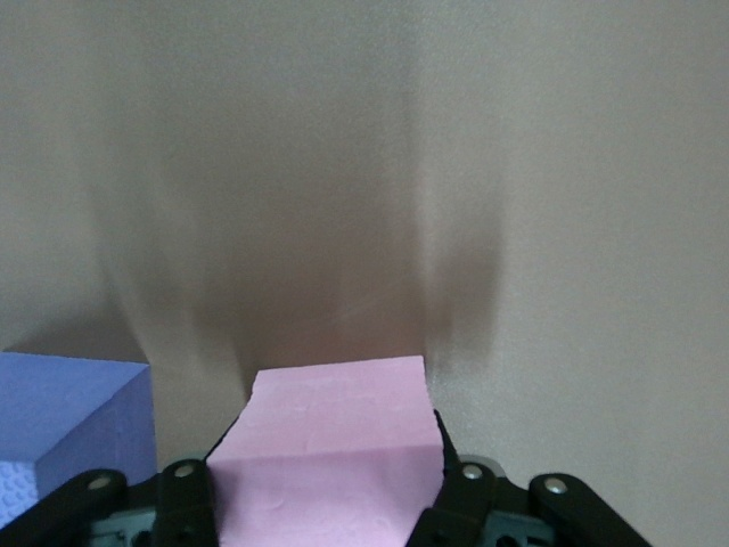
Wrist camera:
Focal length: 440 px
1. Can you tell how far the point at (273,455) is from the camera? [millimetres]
It's roughly 112 mm from the lens.
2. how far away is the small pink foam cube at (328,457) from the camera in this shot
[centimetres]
11.2 cm.
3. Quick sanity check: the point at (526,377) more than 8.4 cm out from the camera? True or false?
True.
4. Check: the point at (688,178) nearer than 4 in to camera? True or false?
False.
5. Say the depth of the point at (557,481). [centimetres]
The point at (557,481) sits about 10.6 cm away.
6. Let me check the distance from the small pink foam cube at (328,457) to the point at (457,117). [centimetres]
They're about 11.1 cm apart.
